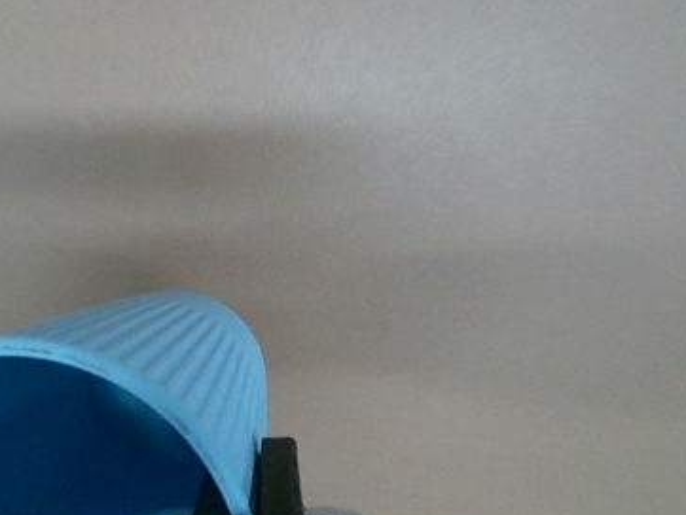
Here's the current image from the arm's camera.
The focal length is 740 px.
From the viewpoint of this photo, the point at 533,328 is 33.7 centimeters away.
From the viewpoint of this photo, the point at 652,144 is 32.3 centimeters away.
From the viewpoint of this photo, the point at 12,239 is 31.6 centimeters away.
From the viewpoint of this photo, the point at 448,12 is 30.7 centimeters away.
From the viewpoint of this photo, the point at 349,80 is 31.0 centimeters away.
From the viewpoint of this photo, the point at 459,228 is 32.6 centimeters away.
